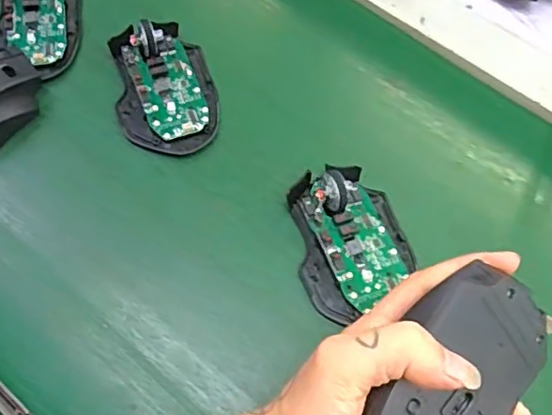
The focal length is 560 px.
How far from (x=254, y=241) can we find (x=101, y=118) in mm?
148

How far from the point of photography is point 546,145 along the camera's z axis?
0.44m

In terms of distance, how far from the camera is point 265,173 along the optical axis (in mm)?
410

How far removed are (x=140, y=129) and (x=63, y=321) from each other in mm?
152

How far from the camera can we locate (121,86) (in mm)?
423

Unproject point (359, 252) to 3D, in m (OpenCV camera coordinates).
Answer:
(0.052, 0.031, 0.376)

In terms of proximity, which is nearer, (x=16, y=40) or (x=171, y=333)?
(x=171, y=333)

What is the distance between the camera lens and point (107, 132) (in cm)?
40.5

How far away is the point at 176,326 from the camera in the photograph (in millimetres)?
347

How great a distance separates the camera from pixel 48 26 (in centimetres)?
43.9

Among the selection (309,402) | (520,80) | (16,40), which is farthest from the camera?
(520,80)

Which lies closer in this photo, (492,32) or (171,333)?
(171,333)

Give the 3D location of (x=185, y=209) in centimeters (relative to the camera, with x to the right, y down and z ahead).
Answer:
(-6.6, 0.3, 39.1)

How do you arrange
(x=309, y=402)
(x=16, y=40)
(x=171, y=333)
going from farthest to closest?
1. (x=16, y=40)
2. (x=171, y=333)
3. (x=309, y=402)

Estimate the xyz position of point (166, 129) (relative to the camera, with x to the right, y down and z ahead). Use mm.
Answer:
(-82, -56, 405)

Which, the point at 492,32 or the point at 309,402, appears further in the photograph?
the point at 492,32

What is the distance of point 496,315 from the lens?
10.18 inches

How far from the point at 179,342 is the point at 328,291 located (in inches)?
3.96

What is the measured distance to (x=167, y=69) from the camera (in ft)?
1.40

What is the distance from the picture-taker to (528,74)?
1.536ft

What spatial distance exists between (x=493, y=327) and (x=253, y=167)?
8.16 inches

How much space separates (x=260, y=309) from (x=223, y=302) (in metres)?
0.02

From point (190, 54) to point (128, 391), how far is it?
259 millimetres
